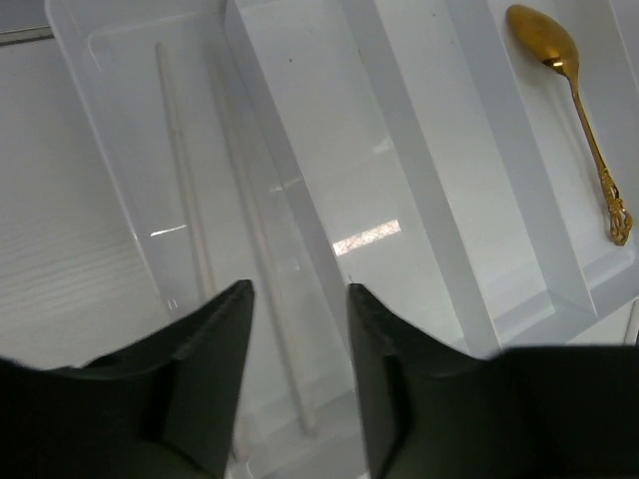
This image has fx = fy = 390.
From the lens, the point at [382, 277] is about 0.242 metres away.
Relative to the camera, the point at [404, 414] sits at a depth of 0.063 metres.
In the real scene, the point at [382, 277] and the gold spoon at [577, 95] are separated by 0.202 metres, point to point.
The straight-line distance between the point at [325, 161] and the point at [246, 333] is 0.129 metres.
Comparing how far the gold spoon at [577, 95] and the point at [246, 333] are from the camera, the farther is the gold spoon at [577, 95].
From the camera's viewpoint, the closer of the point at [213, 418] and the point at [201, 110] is the point at [213, 418].
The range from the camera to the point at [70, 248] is 0.195 metres.
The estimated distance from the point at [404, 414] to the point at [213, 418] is 0.053 metres.
